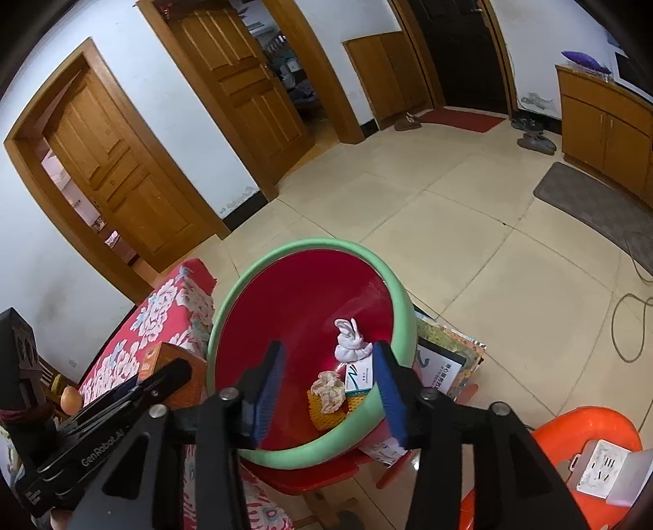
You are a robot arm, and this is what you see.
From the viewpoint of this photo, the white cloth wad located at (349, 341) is 16.0 in away.
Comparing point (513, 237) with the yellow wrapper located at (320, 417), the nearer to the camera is the yellow wrapper located at (320, 417).
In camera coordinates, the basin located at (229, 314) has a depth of 12.2 in.
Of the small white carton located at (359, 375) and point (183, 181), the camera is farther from point (183, 181).
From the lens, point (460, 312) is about 27.2 in away.
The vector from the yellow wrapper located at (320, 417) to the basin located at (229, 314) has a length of 8.9 in.
